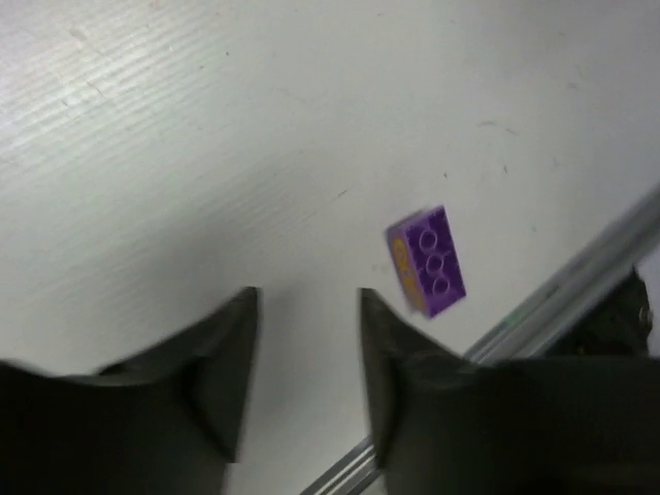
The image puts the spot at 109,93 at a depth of 0.177 m.
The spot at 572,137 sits 0.302 m from the camera.
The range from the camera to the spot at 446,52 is 0.243 m.
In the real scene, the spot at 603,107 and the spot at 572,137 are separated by 0.040 m, point to point.
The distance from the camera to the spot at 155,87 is 0.183 m.
